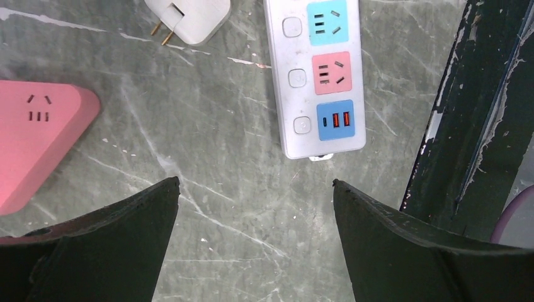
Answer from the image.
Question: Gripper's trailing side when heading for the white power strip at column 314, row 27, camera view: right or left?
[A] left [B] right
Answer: A

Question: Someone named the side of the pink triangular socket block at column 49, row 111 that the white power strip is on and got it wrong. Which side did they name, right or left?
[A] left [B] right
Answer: A

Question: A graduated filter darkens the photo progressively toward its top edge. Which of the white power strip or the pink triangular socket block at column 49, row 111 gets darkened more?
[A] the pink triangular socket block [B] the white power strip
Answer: B

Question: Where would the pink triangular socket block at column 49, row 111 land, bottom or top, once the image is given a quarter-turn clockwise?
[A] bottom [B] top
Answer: B

